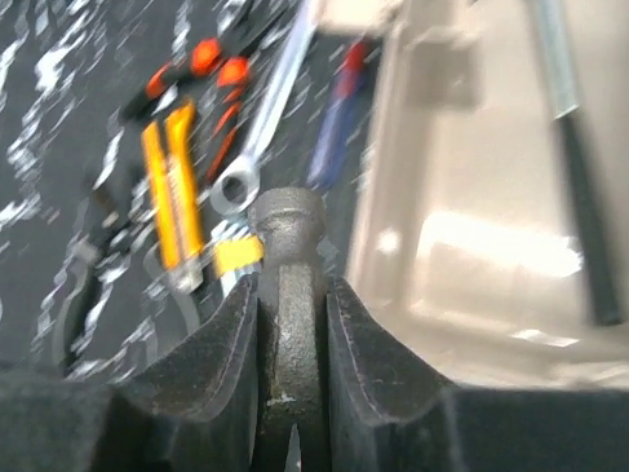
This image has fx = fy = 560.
[request] Depth estimate for the surface at (359, 259), please. I need it in cm.
[reply] 27.3 centimetres
[request] distance camera the surface at (280, 176)
I need it in cm.
[reply] 40.9 centimetres
[request] Say how far the surface at (22, 203) is from the surface at (543, 220). I need it in cm.
[reply] 41.2 centimetres
[request] Camera-to-surface at (22, 203) range? I need it in cm.
[reply] 47.2 centimetres
[request] Please compute the straight-line distance between the surface at (280, 176) and the surface at (558, 194). I need it in cm.
[reply] 18.7 centimetres
[request] At what distance from the camera does the surface at (543, 220) appear? I need it in cm.
[reply] 35.4 centimetres
[request] distance from camera to the surface at (558, 194)? I need it in cm.
[reply] 35.3 centimetres
[request] farther from camera: the surface at (324, 349) than the surface at (97, 51)? True or false?
[reply] False
